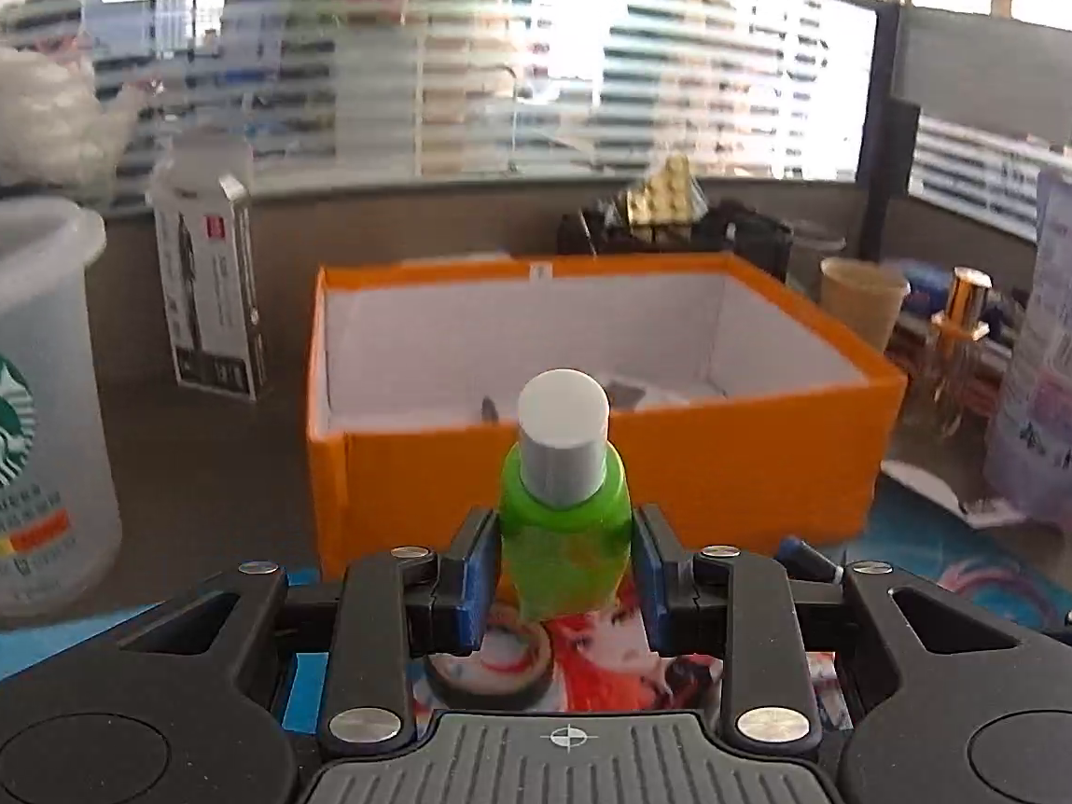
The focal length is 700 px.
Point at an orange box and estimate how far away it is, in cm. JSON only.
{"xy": [758, 426], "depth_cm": 29.9}
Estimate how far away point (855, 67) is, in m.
0.676
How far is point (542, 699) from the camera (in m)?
0.263
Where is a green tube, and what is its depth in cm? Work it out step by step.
Position in the image: (562, 557)
Opposite edges: (502, 533), (630, 531)
Apparent span = √((630 - 502)² + (533 - 531)²) = 128 px
True span ≈ 2.5 cm
Depth = focal length · true span / apparent span = 700 · 2.5 / 128 = 13.7 cm
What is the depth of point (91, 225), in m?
0.260
